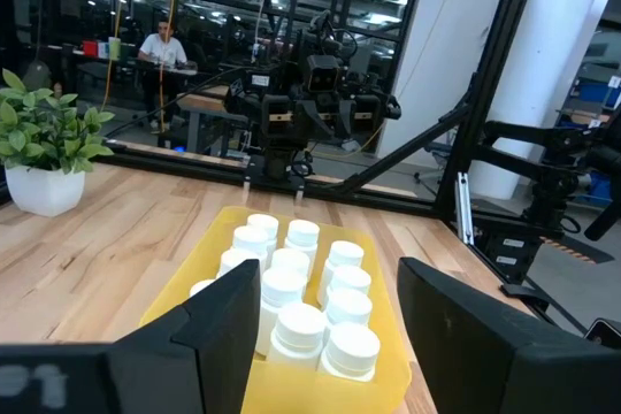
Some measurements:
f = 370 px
shift to point the jaws at the white bottle at (298,332): Left 11 millimetres; down 112 millimetres.
jaw tips to the white bottle at (298,332) forward along the tool axis: 117 millimetres.
the tray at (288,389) L/R of the fingertips: Left.
L/R offset from the gripper to the pill bottle at (303,234): Left 7 millimetres.
fingertip plane to the tray: 82 millimetres.
the tray vertical alignment error from the gripper axis, hand camera: Down 128 millimetres.
